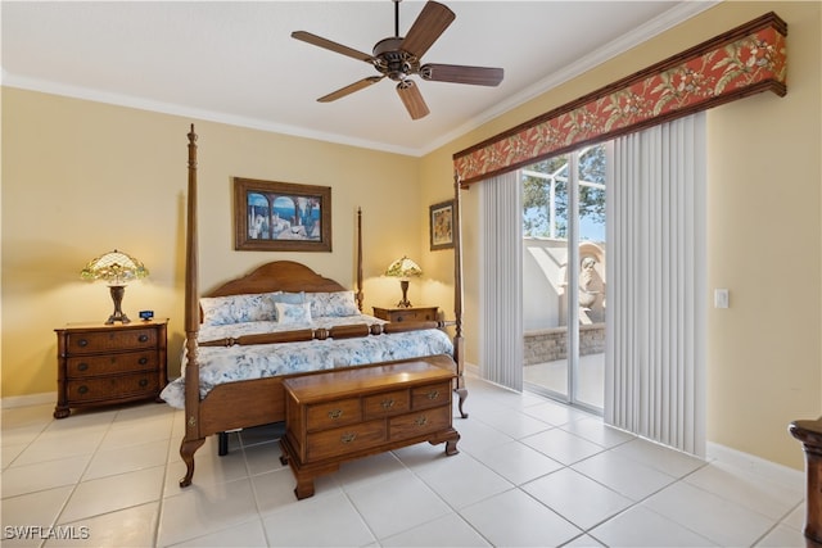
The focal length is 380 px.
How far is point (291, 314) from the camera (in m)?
3.861
